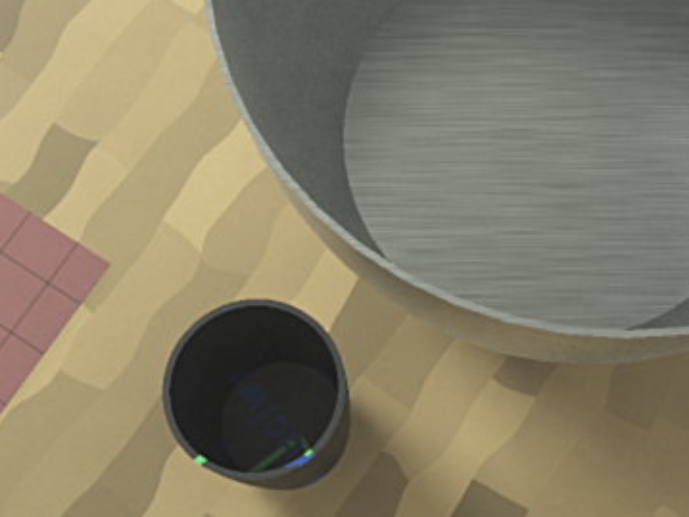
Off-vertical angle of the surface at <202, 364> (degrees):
2°
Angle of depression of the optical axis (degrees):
73°
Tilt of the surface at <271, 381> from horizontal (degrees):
0°
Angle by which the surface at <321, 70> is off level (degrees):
72°
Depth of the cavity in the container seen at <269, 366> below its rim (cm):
6 centimeters
